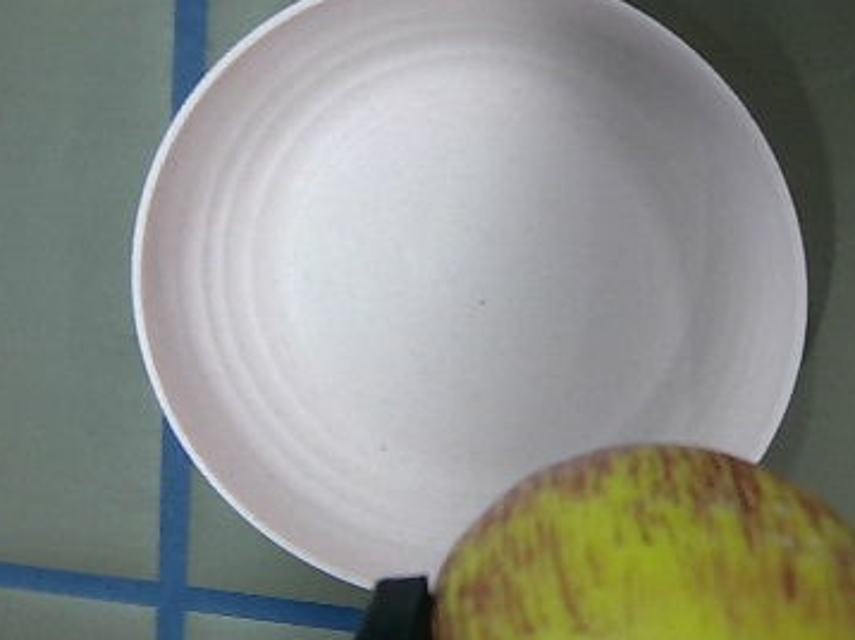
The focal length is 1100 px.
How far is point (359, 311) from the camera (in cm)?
35.1
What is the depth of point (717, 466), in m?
0.146
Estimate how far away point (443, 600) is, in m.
0.138
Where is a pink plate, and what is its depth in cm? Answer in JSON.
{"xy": [466, 232], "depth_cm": 34.4}
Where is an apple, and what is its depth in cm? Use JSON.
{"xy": [662, 622], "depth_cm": 11.8}
